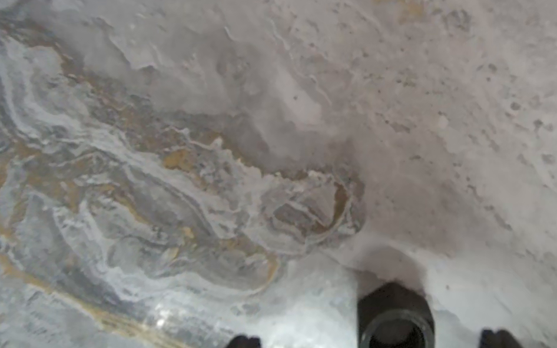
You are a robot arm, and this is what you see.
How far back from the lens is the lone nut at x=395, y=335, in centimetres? 11.4 centimetres
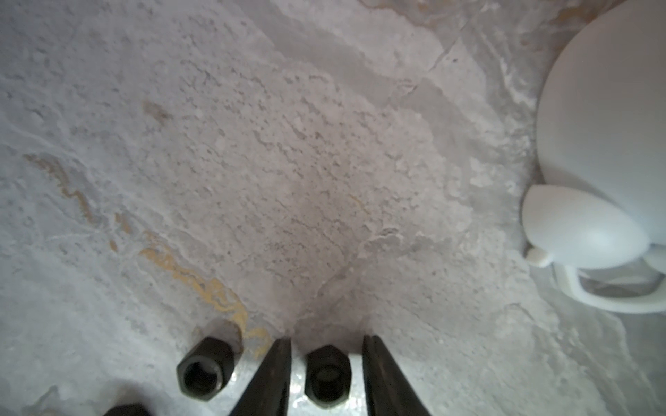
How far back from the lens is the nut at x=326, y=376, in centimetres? 9.2 centimetres
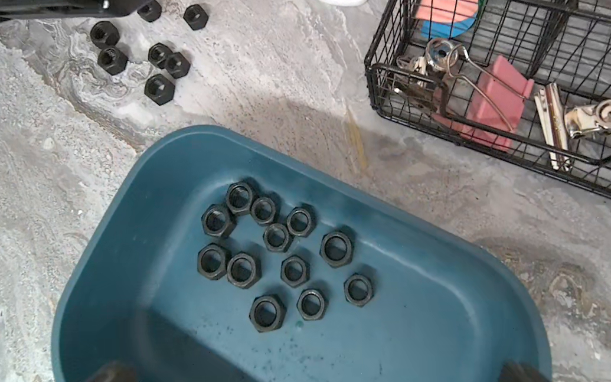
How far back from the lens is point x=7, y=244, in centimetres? 33.2 centimetres
